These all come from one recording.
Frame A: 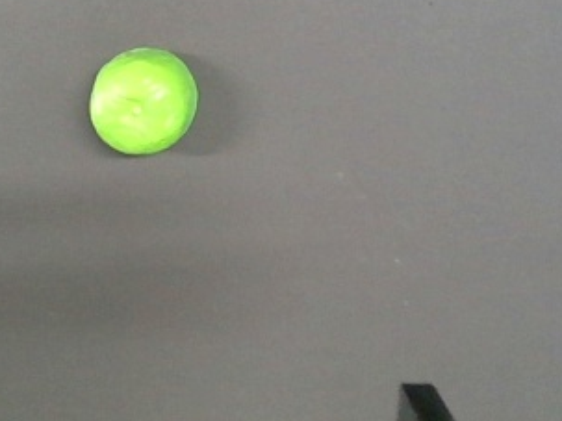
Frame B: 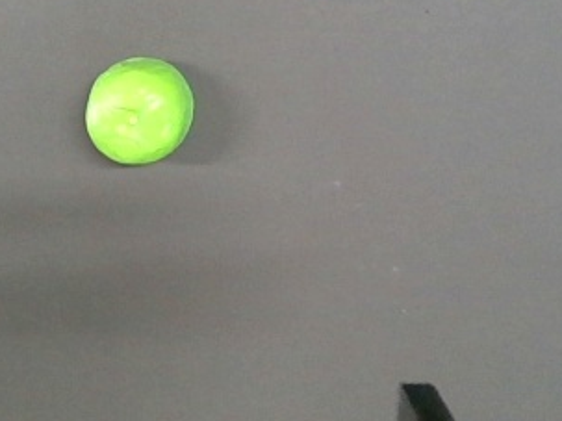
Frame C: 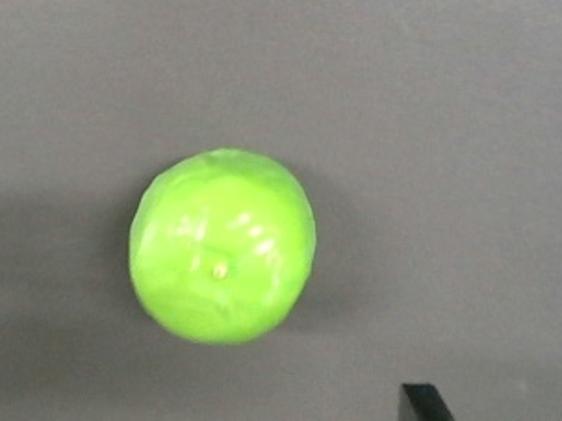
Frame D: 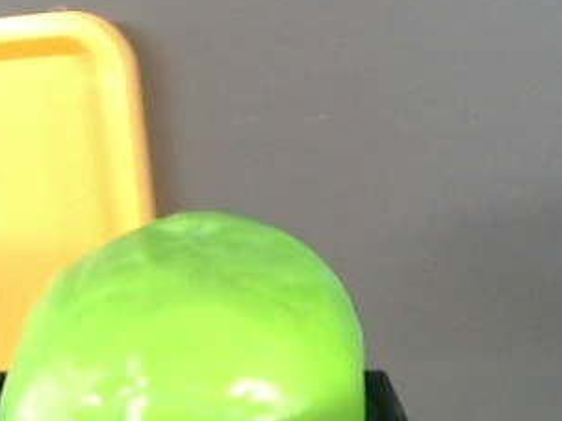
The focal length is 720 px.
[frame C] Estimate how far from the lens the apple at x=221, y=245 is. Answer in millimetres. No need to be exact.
around 264 mm
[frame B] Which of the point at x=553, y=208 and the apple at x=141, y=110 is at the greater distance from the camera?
the point at x=553, y=208
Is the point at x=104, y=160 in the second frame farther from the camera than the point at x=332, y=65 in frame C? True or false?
true
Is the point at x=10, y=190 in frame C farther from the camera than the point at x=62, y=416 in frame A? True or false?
false
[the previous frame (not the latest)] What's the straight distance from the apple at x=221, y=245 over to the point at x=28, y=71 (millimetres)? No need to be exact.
around 125 mm
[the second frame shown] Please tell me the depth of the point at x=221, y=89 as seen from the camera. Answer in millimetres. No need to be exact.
around 546 mm
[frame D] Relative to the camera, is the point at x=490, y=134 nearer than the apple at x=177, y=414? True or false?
false
